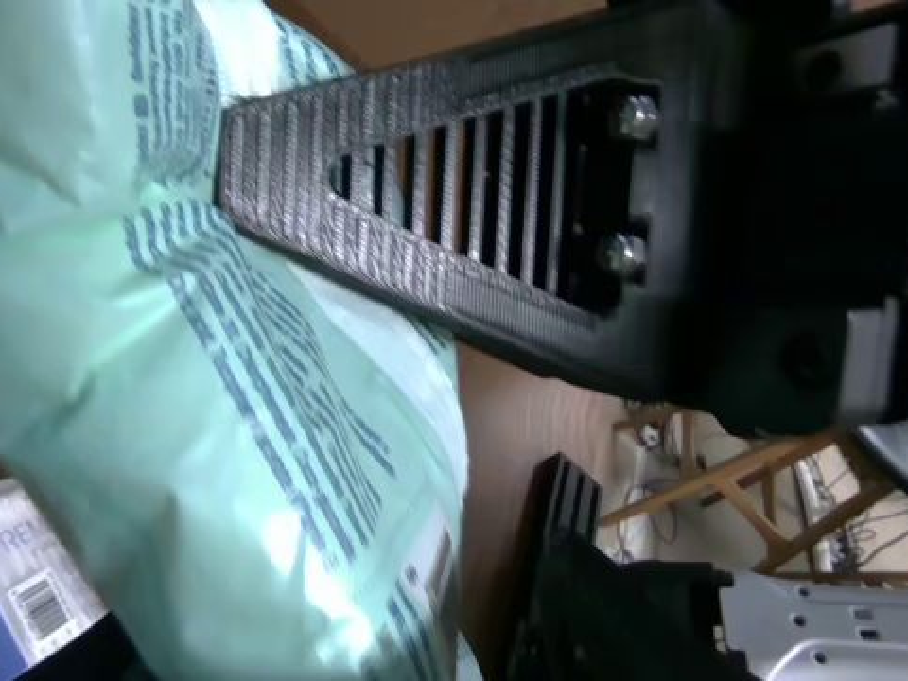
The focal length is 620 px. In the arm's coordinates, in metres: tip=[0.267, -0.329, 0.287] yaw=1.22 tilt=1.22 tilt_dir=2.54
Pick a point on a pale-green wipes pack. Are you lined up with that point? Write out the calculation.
Pale-green wipes pack: pixel (212, 405)
Spot straight below the gripper: (389, 559)
Error right in the image ~ -0.039 m
Error up in the image ~ -0.003 m
Image right, in the arm's axes = (cos(yaw), sin(yaw)) = (cos(1.22), sin(1.22)) = (0.344, 0.939)
Image up, in the arm's axes = (-sin(yaw), cos(yaw)) = (-0.939, 0.344)
Move = error right * image right + error up * image up = -0.039 * (0.344, 0.939) + (-0.003) * (-0.939, 0.344) = (-0.011, -0.038) m
Goal = tip + move = (0.267, -0.329) + (-0.011, -0.038) = (0.256, -0.367) m
Distance to move = sqrt((-0.011)**2 + (-0.038)**2) = 0.040 m
Lined up (within 0.02 m)? 0.040 >= 0.02, so no
